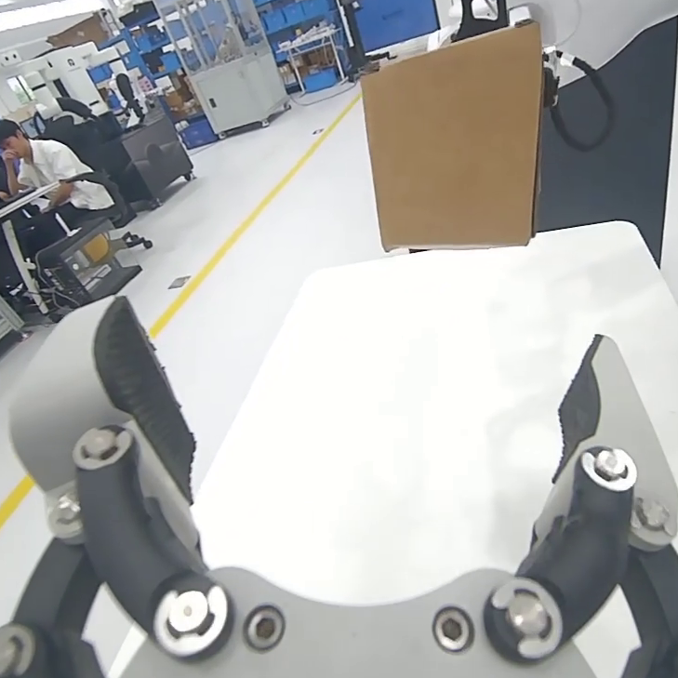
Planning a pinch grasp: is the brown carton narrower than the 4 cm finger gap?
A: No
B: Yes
A
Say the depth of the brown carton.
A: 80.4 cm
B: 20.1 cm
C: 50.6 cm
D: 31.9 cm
B
